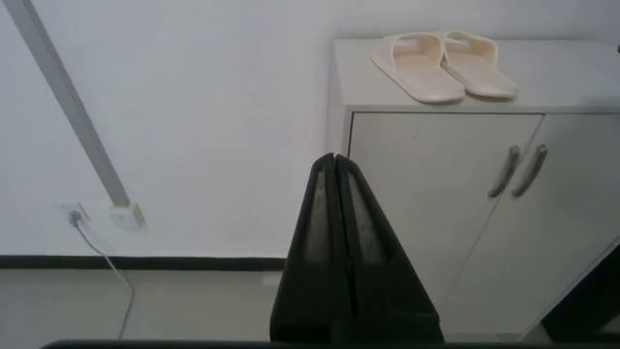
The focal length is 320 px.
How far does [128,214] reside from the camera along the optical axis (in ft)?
2.173

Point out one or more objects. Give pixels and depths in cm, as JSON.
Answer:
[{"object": "white cabinet", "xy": [426, 204], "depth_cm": 38.5}]

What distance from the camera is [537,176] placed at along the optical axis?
1.195ft

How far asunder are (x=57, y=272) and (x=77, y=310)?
13.7 cm

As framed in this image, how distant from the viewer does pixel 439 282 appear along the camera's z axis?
0.505 m

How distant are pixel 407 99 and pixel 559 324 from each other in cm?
68.8

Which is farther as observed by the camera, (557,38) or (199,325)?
(199,325)

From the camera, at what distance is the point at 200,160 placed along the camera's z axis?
1.982ft

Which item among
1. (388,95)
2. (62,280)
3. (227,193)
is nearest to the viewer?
(388,95)

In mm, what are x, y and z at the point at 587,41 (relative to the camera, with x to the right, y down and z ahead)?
(444, -218, 485)

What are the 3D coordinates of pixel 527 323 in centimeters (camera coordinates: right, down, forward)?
(42.9, 27.9, 59.8)

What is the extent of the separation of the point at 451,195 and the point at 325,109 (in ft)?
0.850

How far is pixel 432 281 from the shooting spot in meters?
0.503

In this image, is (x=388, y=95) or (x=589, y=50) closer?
(x=388, y=95)

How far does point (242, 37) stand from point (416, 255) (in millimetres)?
412

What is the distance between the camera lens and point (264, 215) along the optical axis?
69.8cm

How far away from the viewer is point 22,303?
743mm

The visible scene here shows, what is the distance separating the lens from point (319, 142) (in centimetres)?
57.9
